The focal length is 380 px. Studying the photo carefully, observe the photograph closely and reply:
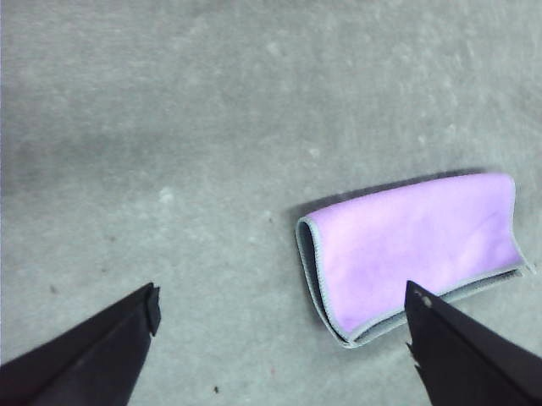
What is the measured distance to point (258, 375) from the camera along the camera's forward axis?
284 mm

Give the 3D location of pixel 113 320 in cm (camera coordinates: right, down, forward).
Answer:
(-4.3, 3.0, 10.0)

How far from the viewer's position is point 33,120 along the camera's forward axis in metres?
0.230

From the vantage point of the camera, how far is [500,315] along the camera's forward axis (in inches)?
16.63

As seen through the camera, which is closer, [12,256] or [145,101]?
[12,256]

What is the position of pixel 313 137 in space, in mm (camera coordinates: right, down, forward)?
(27, -55, 323)

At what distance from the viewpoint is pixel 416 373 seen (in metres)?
0.357

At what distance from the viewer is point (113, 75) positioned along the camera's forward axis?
9.98 inches

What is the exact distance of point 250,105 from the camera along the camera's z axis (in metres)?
0.298

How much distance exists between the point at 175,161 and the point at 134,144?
2.9 cm

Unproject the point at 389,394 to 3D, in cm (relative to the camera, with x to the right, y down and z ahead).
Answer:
(9.4, 16.9, 34.0)

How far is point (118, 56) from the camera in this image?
256mm

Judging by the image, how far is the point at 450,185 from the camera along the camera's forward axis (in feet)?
1.209

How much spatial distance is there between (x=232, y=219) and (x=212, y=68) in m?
0.113

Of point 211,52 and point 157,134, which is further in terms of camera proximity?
point 211,52

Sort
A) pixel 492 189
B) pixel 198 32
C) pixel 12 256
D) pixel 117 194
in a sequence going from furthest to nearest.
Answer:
pixel 492 189, pixel 198 32, pixel 117 194, pixel 12 256

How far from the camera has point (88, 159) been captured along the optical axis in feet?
0.797

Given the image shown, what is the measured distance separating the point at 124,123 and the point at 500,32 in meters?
0.442

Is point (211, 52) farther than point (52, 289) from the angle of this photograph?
Yes

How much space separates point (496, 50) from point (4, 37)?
0.480m

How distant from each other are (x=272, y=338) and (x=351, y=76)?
234mm

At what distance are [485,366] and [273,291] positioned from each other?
0.220 meters

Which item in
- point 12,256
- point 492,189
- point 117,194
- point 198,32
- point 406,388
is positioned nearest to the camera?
point 12,256
